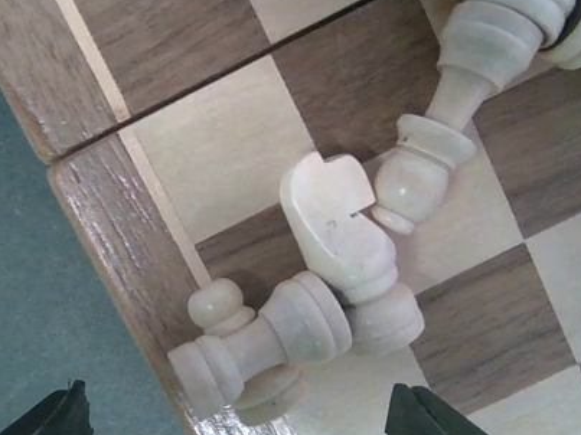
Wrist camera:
Q: Distance from camera to the spot at pixel (x=228, y=264): does it exceed 7.9 centimeters? Write 1 for yes and 0 for no.
A: 1
Q: What's the camera's distance to the spot at pixel (x=372, y=32)? Use cm.
A: 11.3 centimeters
Q: I need the actual distance from the spot at pixel (x=257, y=255) to the spot at pixel (x=90, y=143), not the on-screen one. Use cm.
A: 4.1 centimeters
Q: At what distance from the camera does the spot at pixel (x=133, y=355) appear? Use cm.
A: 14.1 centimeters
Q: how far away is the spot at pixel (x=90, y=143) from the camera in this shot
Use cm.
A: 11.1 centimeters
Q: the depth at the spot at pixel (x=541, y=172)? Use cm.
A: 12.1 centimeters
Q: Distance of the spot at pixel (x=284, y=153) from the lens? Use cm.
A: 11.4 centimeters
Q: the depth at the spot at pixel (x=257, y=255)? Use cm.
A: 11.7 centimeters
